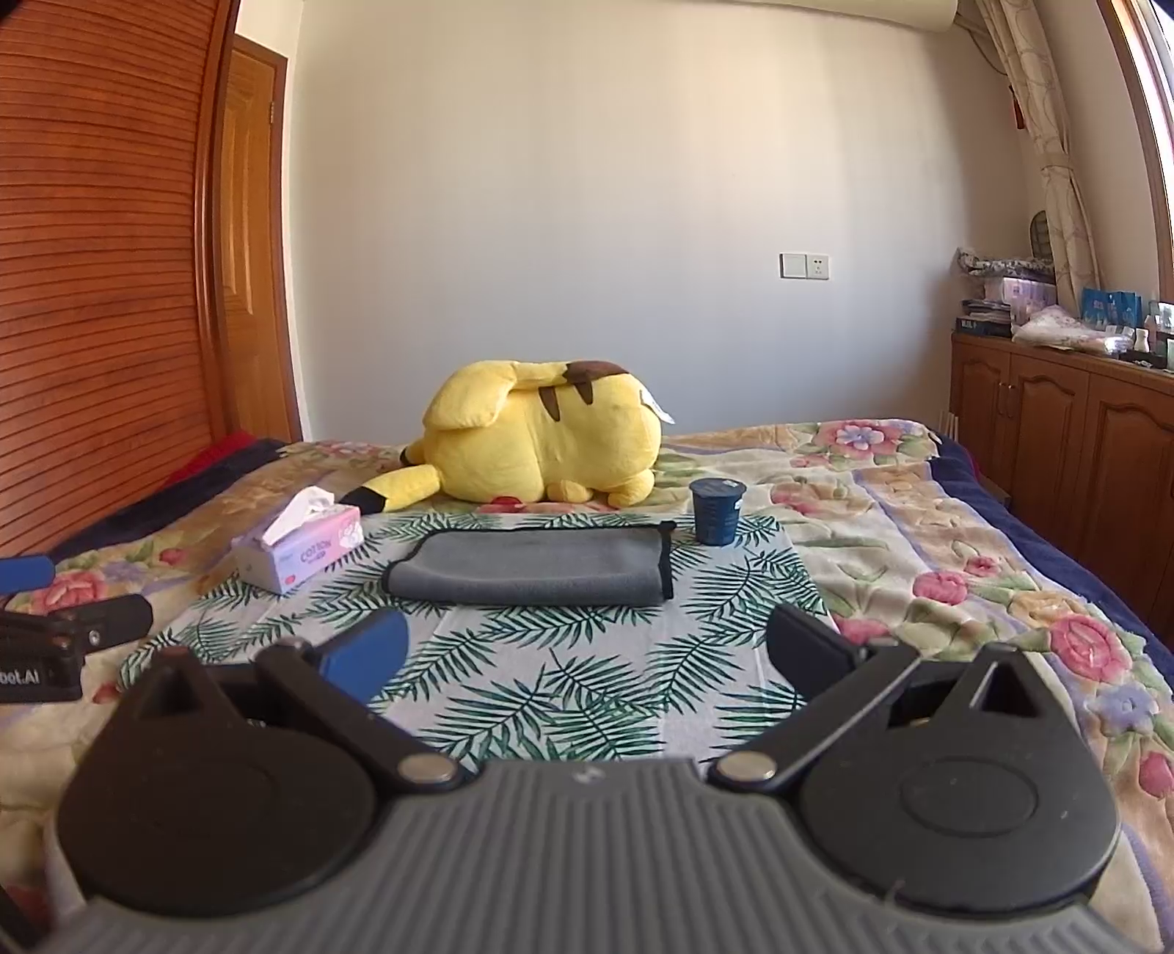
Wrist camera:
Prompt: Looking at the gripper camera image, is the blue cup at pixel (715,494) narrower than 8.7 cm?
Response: Yep

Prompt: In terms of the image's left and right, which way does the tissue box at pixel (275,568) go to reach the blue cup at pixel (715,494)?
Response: Right

